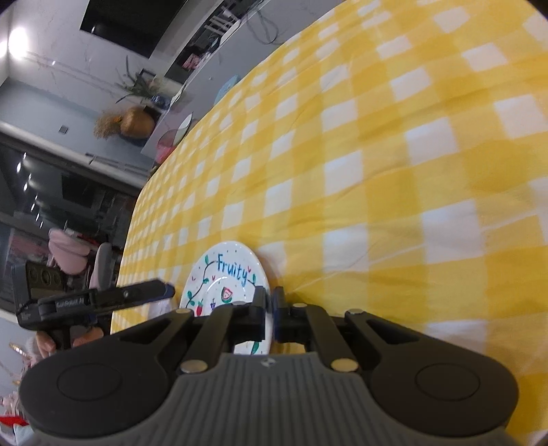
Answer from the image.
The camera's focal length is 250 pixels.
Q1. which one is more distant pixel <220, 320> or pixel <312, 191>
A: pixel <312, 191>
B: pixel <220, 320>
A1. A: pixel <312, 191>

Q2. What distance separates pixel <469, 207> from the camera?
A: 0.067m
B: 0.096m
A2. B: 0.096m

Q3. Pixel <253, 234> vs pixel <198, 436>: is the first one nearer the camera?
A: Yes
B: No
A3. B: No

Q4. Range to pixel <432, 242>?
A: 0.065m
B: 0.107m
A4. B: 0.107m

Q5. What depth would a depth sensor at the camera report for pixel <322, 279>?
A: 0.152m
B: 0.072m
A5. A: 0.152m

